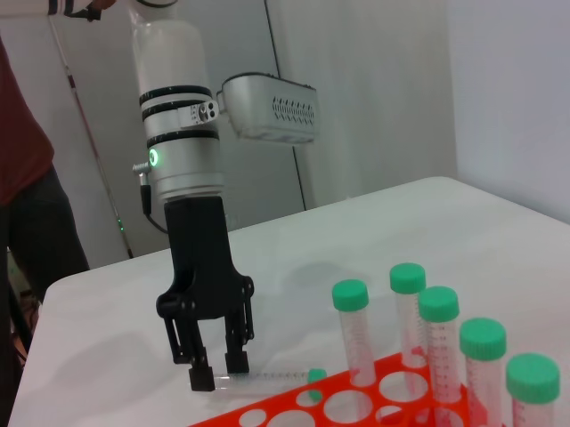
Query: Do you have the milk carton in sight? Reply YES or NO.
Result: NO
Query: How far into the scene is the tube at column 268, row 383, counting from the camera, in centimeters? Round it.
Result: 44 centimeters
